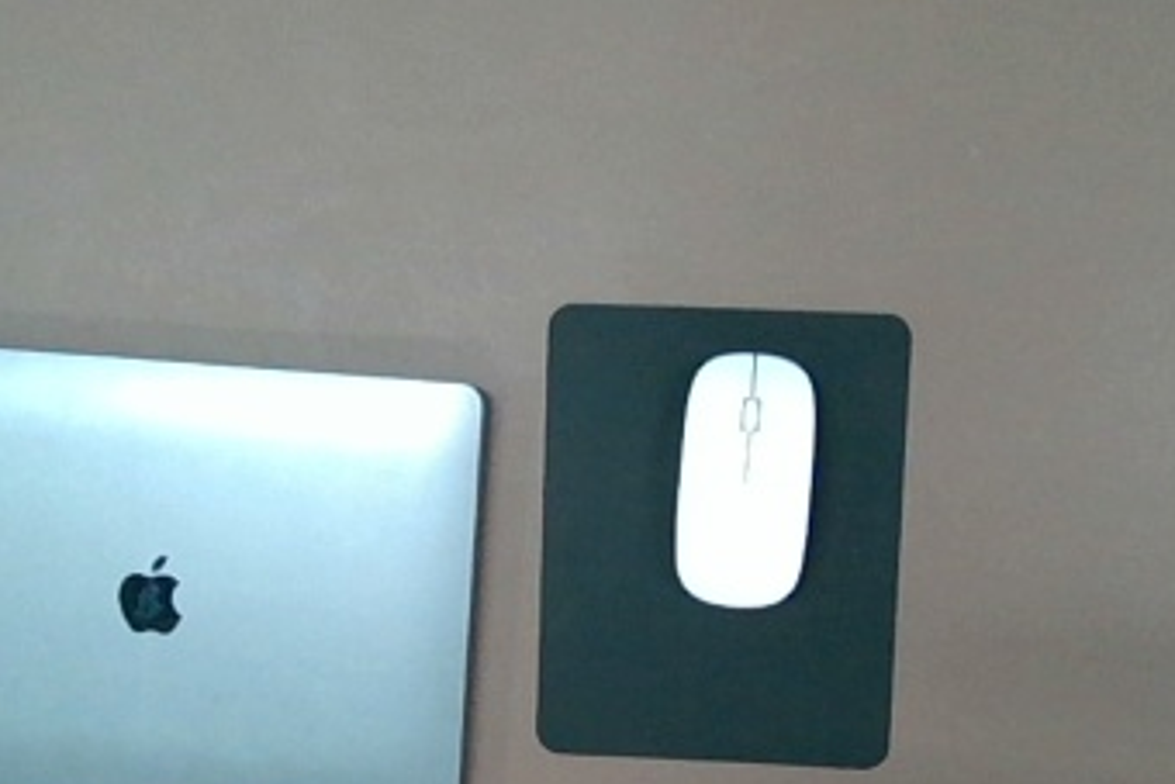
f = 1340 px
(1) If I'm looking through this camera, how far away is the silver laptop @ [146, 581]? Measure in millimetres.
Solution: approx. 629 millimetres
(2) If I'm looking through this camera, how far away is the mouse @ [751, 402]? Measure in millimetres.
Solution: approx. 601 millimetres
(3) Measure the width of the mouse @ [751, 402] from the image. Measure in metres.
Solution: approx. 0.058 metres
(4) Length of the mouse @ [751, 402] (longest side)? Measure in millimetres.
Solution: approx. 114 millimetres
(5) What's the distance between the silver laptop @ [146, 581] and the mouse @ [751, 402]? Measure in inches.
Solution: approx. 11.6 inches
